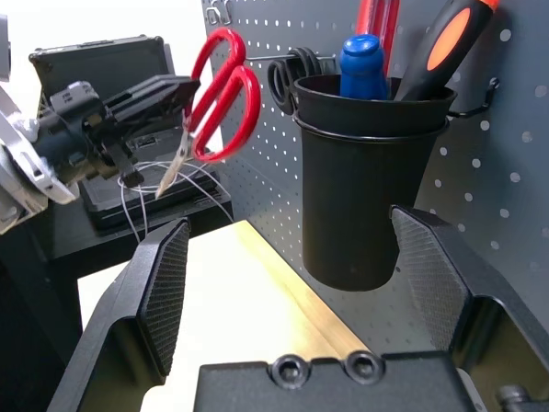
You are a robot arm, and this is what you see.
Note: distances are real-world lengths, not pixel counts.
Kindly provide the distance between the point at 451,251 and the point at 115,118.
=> 9.5 inches
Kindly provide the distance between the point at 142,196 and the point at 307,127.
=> 28.6 inches
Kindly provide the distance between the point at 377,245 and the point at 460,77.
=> 4.4 inches
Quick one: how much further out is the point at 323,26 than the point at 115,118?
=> 2.3 inches
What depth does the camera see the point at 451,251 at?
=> 3.6 inches
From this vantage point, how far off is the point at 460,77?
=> 8.4 inches
